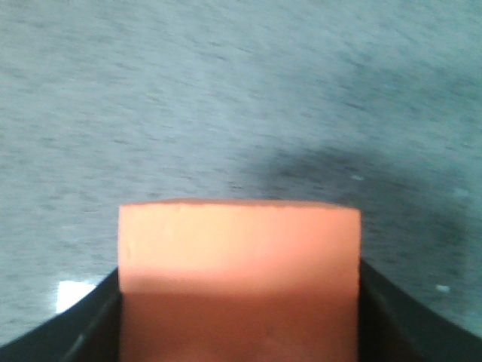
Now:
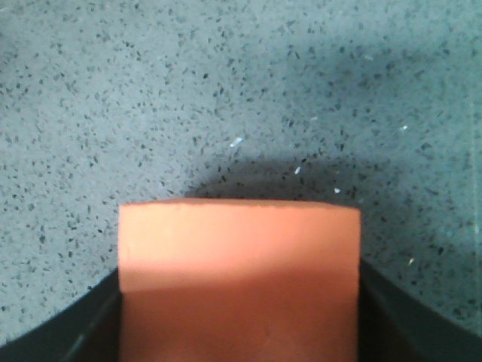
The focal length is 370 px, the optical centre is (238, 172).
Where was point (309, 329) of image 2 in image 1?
on the gripper
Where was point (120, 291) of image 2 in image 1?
on the gripper
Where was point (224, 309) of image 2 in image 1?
moved
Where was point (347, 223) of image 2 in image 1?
moved
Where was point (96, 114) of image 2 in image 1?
out of view
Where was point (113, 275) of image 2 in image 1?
on the gripper
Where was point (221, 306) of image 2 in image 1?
moved
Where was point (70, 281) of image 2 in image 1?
out of view
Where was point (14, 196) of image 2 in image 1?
out of view
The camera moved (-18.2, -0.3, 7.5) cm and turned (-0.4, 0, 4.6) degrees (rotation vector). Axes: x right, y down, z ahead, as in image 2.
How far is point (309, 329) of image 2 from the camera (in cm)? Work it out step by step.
Same point in image 1: it moves with the camera, so can't triangulate
Depth by eye ≈ 7.0 cm
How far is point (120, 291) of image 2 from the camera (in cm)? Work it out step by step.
Same point in image 1: it moves with the camera, so can't triangulate
Depth by eye ≈ 8.9 cm
